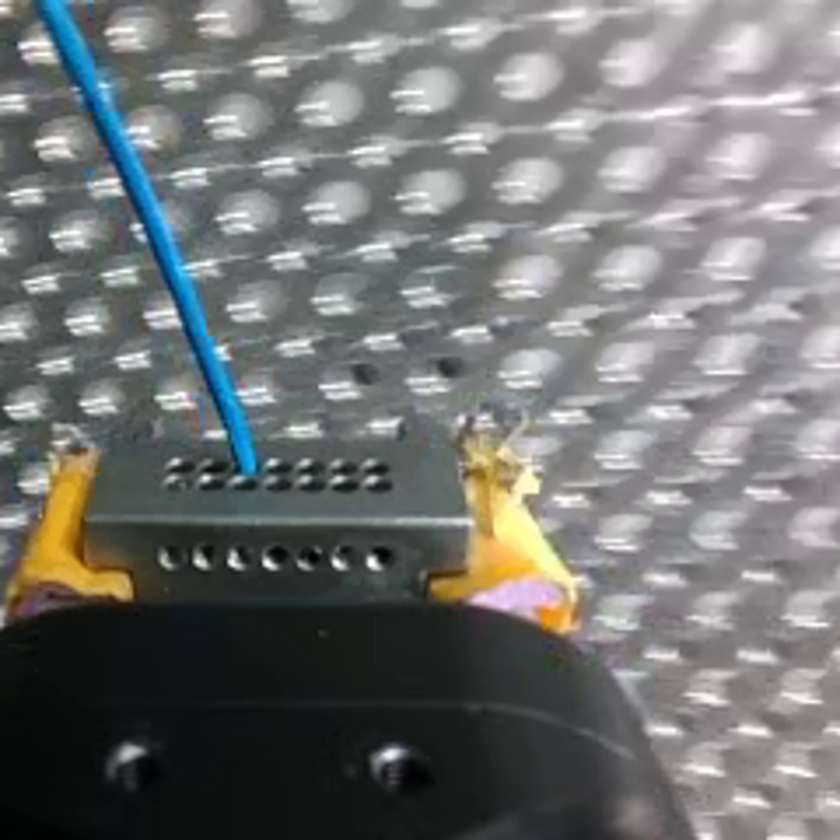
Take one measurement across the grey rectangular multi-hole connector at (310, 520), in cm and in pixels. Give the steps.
Real size ~ 4.4 cm
Edges: (85, 523), (470, 518)
Apparent size = sqrt((470 - 85)**2 + (523 - 518)**2) = 385 px
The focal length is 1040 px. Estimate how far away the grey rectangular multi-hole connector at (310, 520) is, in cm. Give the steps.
Depth = focal length * real size / apparent size = 1040 * 4.4 / 385 = 11.9 cm
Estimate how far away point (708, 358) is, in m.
0.222
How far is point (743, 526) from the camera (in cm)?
23.3
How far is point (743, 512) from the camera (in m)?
0.232
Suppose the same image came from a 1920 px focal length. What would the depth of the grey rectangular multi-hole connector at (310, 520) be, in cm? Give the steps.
Depth = focal length * real size / apparent size = 1920 * 4.4 / 385 = 21.9 cm
